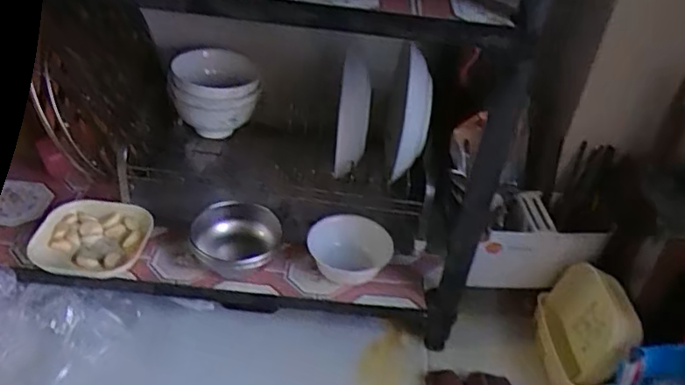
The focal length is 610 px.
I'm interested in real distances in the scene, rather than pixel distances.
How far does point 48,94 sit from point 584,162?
718mm

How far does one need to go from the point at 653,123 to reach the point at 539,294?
0.302 meters

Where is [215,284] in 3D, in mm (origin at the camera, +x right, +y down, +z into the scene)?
(-159, 115, 766)

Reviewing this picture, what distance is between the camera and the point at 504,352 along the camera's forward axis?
0.821 m

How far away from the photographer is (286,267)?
80.1cm

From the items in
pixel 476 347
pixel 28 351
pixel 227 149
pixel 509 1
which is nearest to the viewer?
pixel 509 1

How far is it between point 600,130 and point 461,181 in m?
0.399

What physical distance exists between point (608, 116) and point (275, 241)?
58.1cm

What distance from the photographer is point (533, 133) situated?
849mm

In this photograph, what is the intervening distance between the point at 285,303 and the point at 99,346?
0.760ft

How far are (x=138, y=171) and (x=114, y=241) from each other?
0.319ft

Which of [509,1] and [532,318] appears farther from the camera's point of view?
[532,318]

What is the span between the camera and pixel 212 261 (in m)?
0.774

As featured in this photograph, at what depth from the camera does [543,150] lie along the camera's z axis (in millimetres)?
868

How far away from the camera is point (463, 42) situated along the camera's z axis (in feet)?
1.832

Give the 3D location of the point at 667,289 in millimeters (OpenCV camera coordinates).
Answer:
(417, 124, 790)

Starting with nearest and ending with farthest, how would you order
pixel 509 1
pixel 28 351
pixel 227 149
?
pixel 509 1
pixel 28 351
pixel 227 149

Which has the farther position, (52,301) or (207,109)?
(207,109)

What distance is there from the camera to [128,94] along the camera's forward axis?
88.9cm

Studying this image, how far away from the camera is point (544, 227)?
807 millimetres

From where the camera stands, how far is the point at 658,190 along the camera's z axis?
0.779m

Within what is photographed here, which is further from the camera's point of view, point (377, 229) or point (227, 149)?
point (227, 149)

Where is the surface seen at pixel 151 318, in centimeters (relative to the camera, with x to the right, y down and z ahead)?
(-25.3, 16.8, 81.7)
